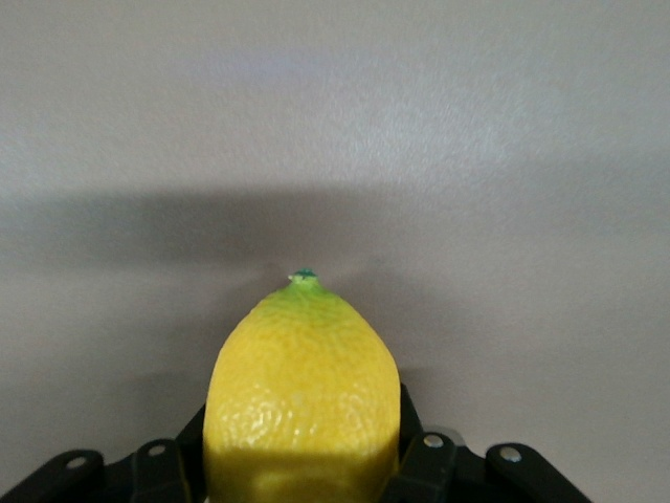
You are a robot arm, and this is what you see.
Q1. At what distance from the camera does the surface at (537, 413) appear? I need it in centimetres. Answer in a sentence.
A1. That's 17.1 centimetres.

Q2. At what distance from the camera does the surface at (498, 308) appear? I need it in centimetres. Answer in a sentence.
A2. That's 16.2 centimetres.

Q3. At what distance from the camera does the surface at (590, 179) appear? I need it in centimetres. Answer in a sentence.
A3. That's 15.4 centimetres.

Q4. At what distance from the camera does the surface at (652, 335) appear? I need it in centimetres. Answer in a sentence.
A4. That's 16.5 centimetres.

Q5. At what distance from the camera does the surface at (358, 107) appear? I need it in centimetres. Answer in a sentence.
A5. That's 14.8 centimetres.

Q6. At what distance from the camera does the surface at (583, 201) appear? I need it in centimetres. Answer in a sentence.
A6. That's 15.5 centimetres.

